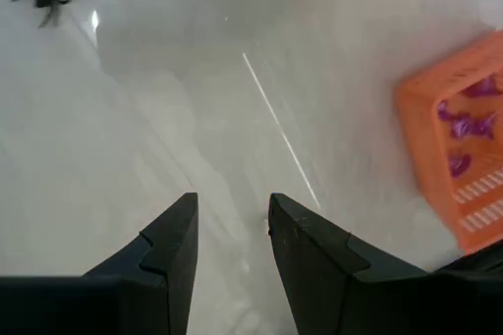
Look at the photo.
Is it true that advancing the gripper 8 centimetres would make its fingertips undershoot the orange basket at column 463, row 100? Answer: yes
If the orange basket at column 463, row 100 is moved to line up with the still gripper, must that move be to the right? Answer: no
